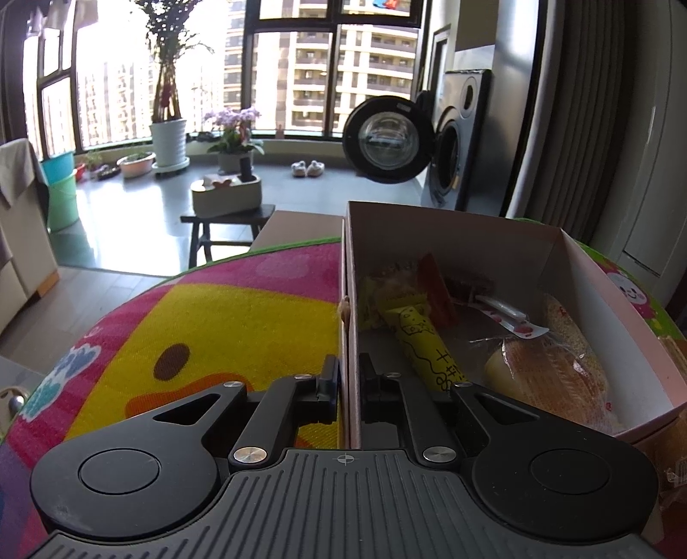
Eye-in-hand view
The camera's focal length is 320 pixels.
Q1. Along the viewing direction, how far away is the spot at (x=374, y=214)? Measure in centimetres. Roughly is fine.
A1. about 22 centimetres

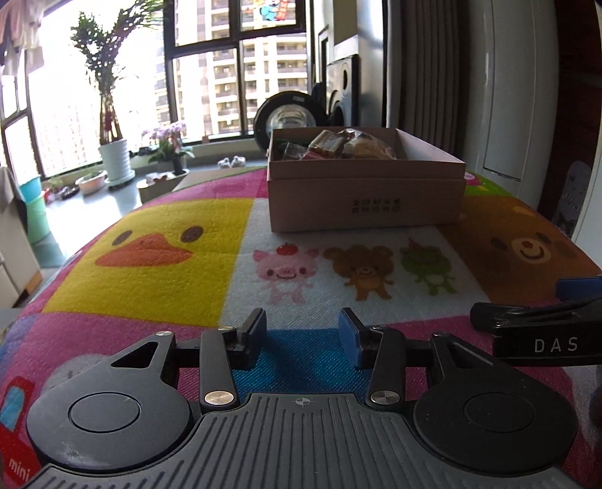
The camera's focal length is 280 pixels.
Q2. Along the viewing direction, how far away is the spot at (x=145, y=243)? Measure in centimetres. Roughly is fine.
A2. about 25 centimetres

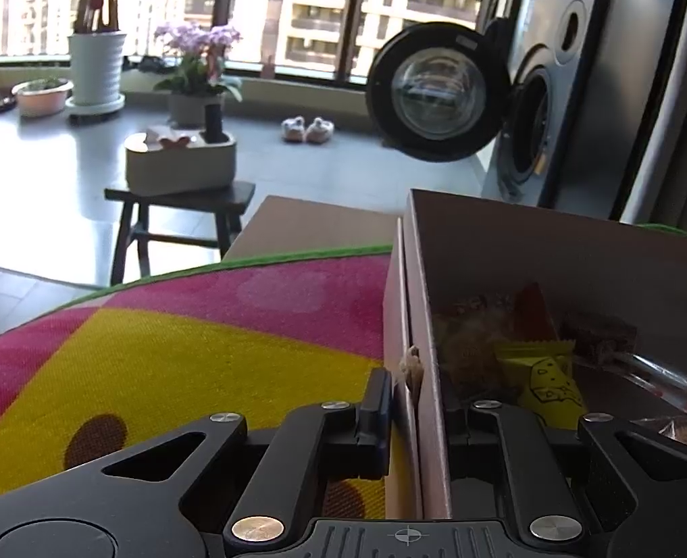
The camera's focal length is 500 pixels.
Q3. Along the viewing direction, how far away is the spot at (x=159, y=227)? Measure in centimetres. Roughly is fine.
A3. about 118 centimetres

